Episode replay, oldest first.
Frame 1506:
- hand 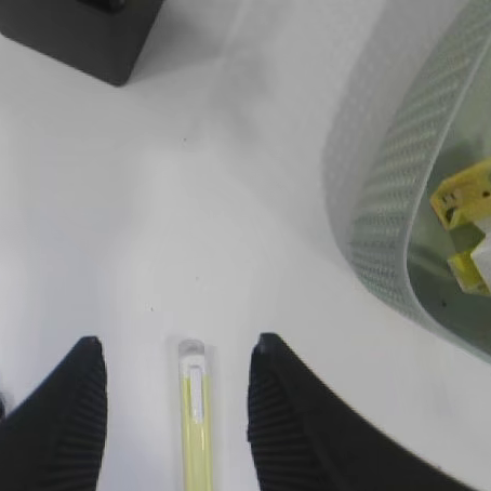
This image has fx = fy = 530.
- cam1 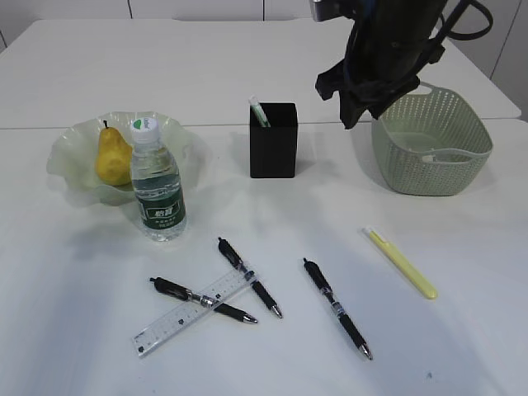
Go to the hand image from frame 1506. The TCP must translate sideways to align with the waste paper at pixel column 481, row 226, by 0.171 m right.
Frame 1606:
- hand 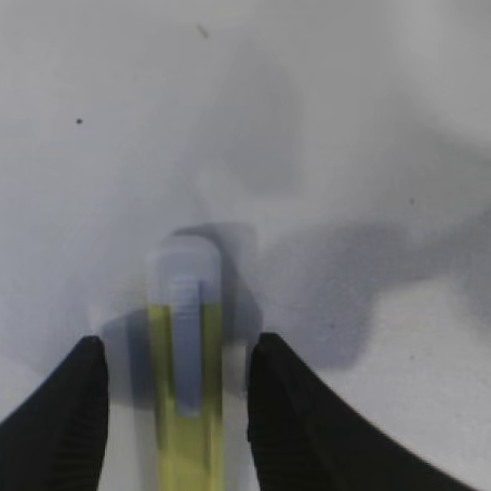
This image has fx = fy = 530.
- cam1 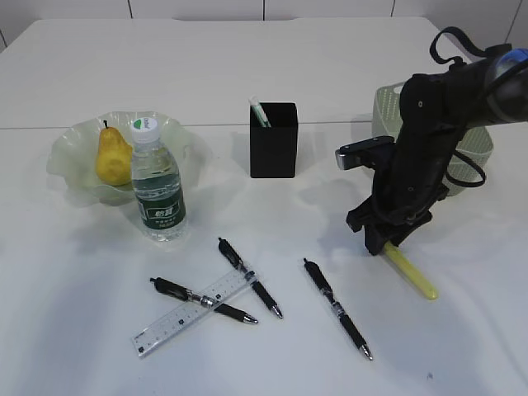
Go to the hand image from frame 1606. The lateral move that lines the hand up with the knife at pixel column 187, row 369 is 0.002 m right.
